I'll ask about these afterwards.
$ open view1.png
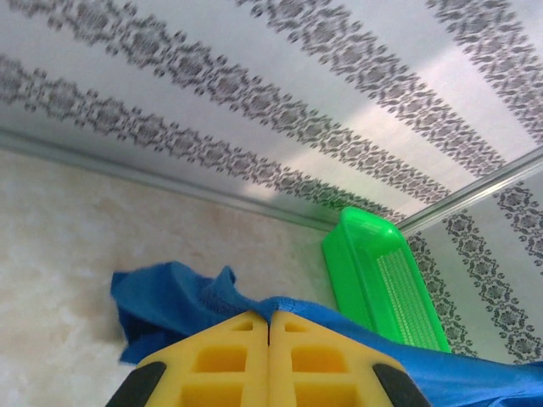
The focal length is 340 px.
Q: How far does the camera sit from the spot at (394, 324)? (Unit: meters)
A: 0.791 m.
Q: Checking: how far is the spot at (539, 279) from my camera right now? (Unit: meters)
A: 0.716 m.
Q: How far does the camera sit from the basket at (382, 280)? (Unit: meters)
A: 0.848 m.
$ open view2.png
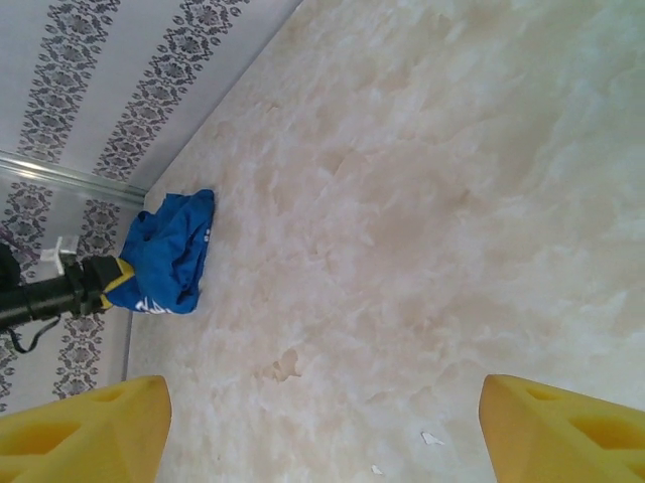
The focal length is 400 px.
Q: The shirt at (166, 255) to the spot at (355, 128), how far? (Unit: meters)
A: 0.313 m.
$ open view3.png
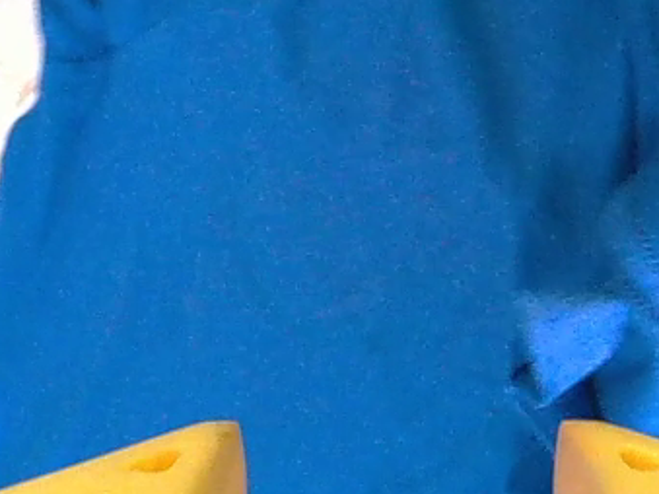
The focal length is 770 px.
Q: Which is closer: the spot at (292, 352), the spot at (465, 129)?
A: The spot at (465, 129).
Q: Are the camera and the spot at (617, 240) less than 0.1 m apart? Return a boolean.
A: False
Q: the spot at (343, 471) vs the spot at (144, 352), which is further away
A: The spot at (144, 352).
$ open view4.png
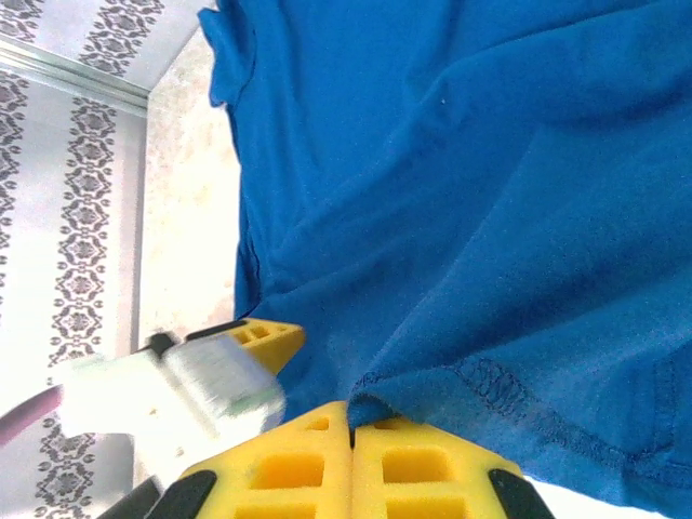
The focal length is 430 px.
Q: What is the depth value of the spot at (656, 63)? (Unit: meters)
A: 0.182 m.
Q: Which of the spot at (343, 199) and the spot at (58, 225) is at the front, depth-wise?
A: The spot at (343, 199).
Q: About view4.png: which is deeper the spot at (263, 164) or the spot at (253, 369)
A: The spot at (263, 164).
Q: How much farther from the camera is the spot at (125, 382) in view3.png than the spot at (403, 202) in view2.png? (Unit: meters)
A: 0.049 m.
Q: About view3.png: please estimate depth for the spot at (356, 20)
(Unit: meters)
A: 0.250 m.
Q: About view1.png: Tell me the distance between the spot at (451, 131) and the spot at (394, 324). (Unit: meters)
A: 0.454 m.
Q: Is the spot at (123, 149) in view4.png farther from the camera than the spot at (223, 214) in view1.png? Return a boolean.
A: True
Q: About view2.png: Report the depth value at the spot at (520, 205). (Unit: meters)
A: 0.228 m.
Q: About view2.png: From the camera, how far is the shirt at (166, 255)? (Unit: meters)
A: 0.525 m.
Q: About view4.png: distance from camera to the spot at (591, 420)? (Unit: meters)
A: 0.174 m.
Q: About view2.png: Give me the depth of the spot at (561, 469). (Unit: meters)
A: 0.065 m.
